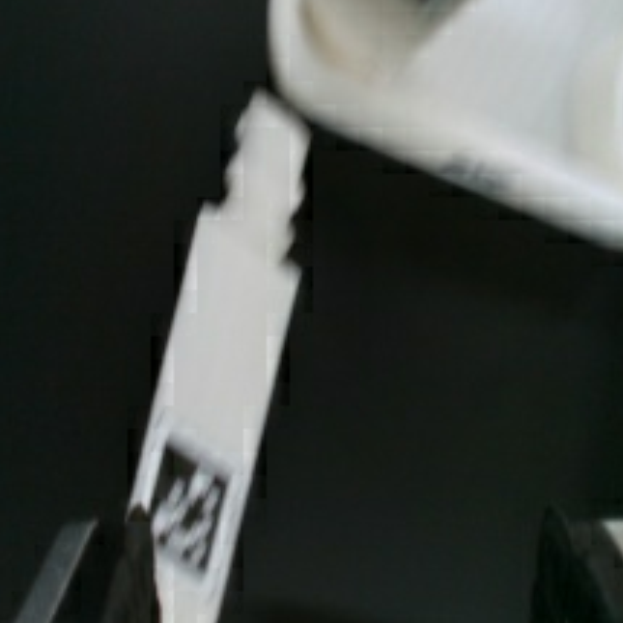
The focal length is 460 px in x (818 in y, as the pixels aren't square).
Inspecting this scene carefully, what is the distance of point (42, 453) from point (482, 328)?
0.529ft

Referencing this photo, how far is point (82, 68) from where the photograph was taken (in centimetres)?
15.4

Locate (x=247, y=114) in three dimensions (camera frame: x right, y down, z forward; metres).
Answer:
(-0.021, -0.036, 0.147)

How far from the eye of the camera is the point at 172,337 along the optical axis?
0.442ft

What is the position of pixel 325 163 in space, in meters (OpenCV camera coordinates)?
(0.005, -0.030, 0.165)

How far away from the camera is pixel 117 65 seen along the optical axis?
0.510 feet

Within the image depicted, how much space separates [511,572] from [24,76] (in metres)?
0.205

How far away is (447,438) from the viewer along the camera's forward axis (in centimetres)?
17.7

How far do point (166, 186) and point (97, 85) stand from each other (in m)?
0.029

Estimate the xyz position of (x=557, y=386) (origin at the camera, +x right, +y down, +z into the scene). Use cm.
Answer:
(9.7, 1.7, 18.0)

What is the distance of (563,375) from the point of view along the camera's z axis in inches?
7.11

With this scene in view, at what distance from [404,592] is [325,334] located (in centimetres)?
6.5

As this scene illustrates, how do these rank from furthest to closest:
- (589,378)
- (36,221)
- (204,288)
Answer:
(589,378), (36,221), (204,288)

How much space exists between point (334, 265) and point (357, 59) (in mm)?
44

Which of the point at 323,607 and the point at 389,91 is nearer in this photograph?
the point at 389,91

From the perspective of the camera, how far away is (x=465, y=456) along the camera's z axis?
7.01 inches

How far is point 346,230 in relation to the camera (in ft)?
0.548

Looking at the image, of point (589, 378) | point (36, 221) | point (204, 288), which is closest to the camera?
point (204, 288)

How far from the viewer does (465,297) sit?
0.571 ft

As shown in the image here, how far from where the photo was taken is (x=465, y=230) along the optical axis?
0.172 m

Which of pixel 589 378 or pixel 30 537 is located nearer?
pixel 30 537

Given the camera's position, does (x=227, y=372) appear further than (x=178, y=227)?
No

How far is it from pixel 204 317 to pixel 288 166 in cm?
3.7
